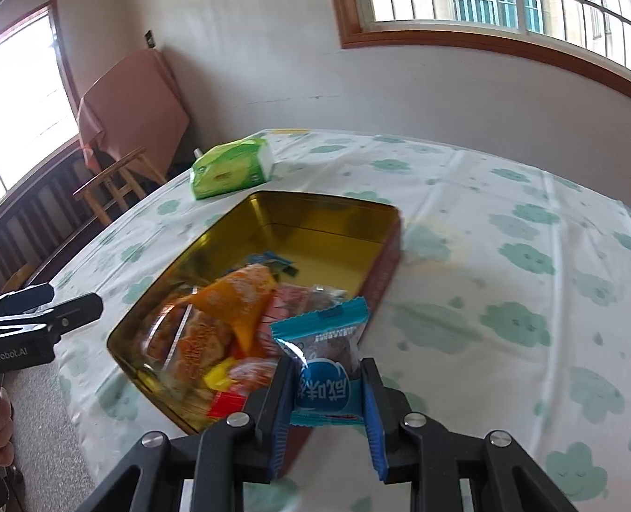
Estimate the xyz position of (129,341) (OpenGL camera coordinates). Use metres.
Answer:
(-0.167, -0.070, -0.208)

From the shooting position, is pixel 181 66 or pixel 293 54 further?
pixel 181 66

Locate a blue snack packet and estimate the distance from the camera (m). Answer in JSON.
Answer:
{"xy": [323, 363], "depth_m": 0.105}

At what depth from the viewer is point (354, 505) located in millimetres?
119

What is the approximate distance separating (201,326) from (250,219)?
16.1 cm

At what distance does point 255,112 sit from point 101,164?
56.07 inches

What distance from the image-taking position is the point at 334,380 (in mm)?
101

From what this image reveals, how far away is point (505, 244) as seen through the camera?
26.0 cm

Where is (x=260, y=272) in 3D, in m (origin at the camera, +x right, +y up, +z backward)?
(-0.038, -0.011, -0.196)

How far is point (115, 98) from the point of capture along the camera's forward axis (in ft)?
4.965

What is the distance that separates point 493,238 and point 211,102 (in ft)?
6.899

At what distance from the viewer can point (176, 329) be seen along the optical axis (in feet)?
0.689

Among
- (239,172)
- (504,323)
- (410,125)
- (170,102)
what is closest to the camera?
(504,323)

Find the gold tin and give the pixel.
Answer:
(379, 234)

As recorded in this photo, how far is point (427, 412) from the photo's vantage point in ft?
0.512

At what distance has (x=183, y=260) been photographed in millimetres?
260

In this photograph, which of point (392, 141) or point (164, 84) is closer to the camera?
point (392, 141)

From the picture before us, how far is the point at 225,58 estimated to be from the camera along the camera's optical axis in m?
1.457

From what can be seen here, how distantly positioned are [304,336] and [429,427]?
0.063m
